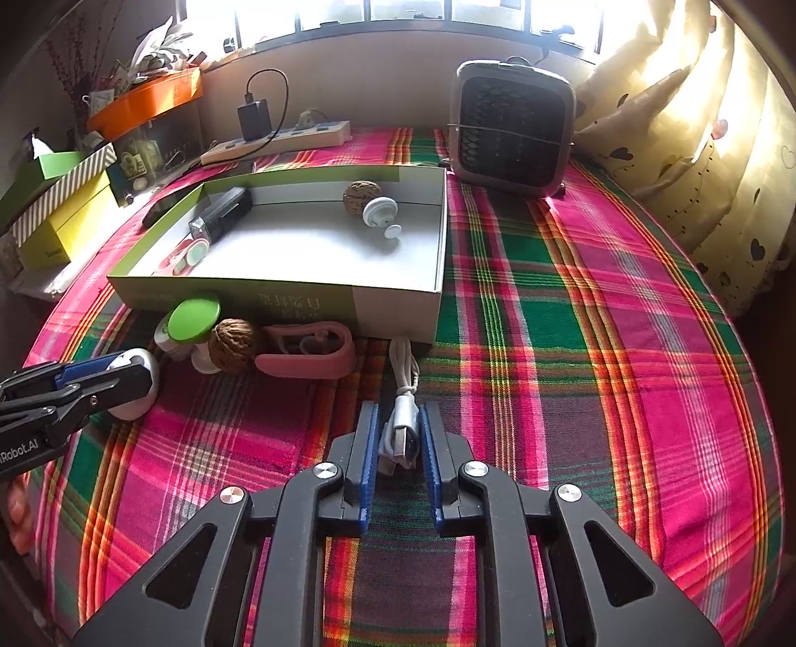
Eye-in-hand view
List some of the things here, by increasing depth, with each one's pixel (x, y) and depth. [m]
- white USB cable: [399, 445], 0.102 m
- brown walnut: [233, 344], 0.123 m
- green round lid: [192, 320], 0.126 m
- pink plastic strap: [338, 364], 0.130 m
- green white cardboard box: [298, 257], 0.198 m
- brown walnut: [358, 193], 0.208 m
- gray space heater: [511, 125], 0.209 m
- black power adapter: [253, 116], 0.351 m
- white power strip: [326, 135], 0.363 m

